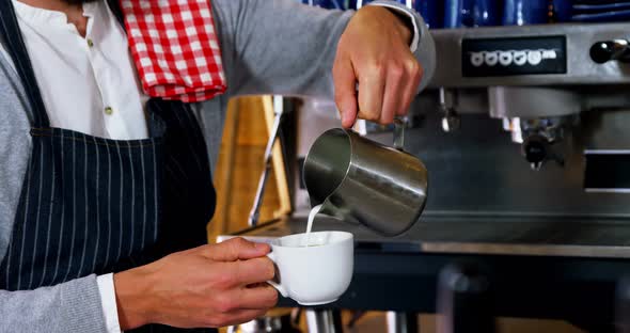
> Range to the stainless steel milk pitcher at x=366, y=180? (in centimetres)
Looks like 126.9 centimetres.
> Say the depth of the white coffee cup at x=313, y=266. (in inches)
Roughly 46.3 inches from the viewpoint.
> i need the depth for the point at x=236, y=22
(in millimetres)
About 1625 millimetres from the camera.
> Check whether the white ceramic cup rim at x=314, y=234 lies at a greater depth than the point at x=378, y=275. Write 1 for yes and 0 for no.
0
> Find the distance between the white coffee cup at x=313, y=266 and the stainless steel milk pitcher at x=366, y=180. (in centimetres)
~13.7 centimetres
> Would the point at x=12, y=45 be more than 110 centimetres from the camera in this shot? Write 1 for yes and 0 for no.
1
